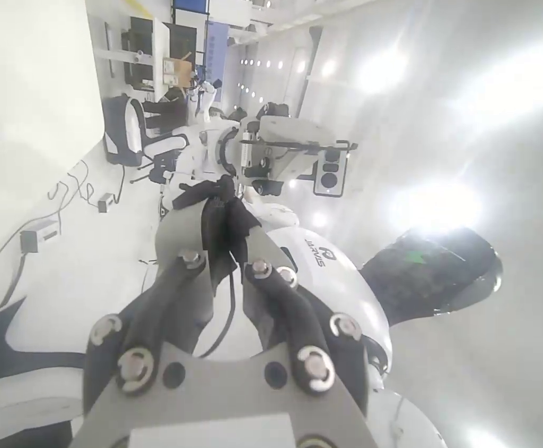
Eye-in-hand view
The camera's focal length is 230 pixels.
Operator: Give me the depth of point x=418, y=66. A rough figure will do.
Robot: 155 inches from the camera.
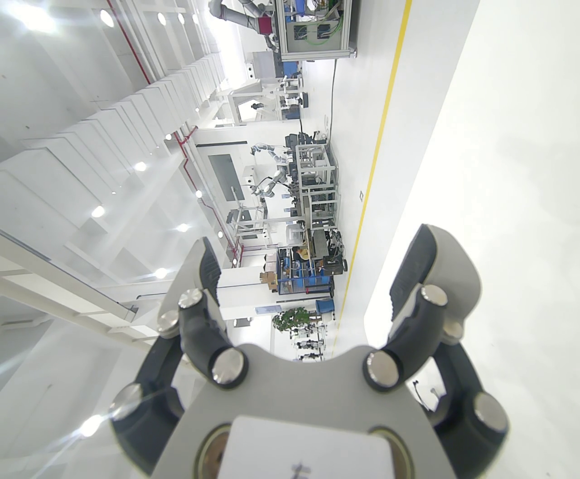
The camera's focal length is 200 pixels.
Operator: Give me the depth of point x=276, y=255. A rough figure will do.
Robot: 241 inches from the camera.
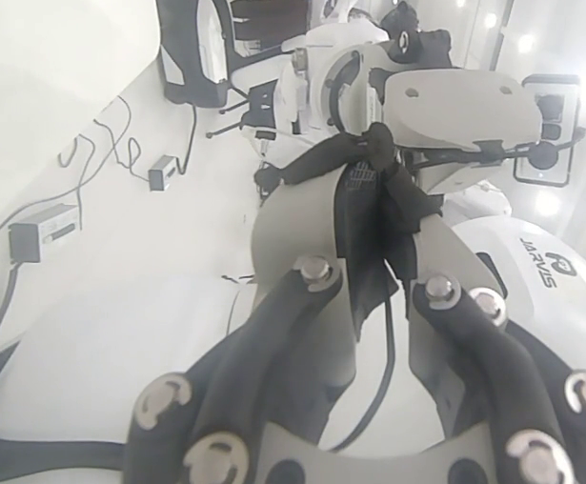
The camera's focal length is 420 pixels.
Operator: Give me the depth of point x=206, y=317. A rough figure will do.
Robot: 19 inches from the camera.
